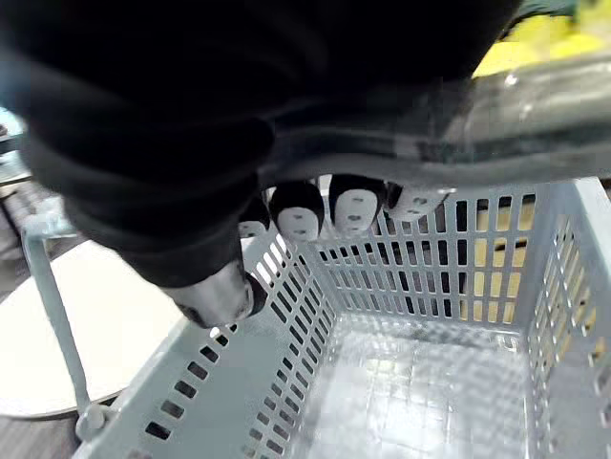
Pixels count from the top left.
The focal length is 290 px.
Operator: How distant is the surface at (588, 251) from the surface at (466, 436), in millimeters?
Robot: 205 millimeters
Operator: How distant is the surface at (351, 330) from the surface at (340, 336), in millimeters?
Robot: 16 millimeters
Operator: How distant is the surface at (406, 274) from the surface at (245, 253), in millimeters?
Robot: 166 millimeters
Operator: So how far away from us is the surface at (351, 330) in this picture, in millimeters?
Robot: 345 millimeters
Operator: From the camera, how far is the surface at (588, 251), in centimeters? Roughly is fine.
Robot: 13 centimeters
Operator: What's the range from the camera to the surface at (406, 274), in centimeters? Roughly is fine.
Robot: 29 centimeters
